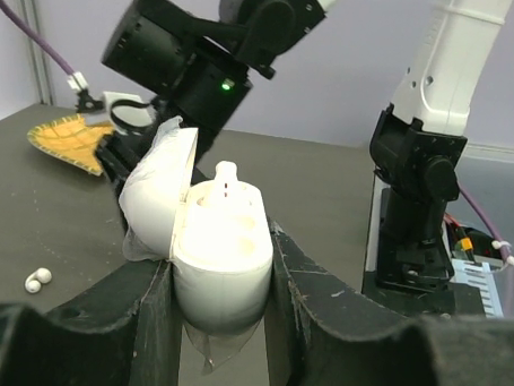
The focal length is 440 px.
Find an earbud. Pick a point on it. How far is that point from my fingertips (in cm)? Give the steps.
Where the fingertips would meet: pixel (223, 229), depth ≈ 14.9 cm
Earbud: pixel (42, 276), depth ≈ 45.7 cm
Forward = object depth − fingertip depth = 45.7 − 14.9 = 30.8 cm
Right of the fingertips ≈ -18.6 cm
Down from the fingertips ≈ 8.9 cm
Total distance = √(forward² + right² + down²) = √(30.8² + (-18.6)² + 8.9²) = 37.1 cm
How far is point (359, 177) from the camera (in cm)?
65.9
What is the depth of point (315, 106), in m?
0.82
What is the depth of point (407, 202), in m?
0.47
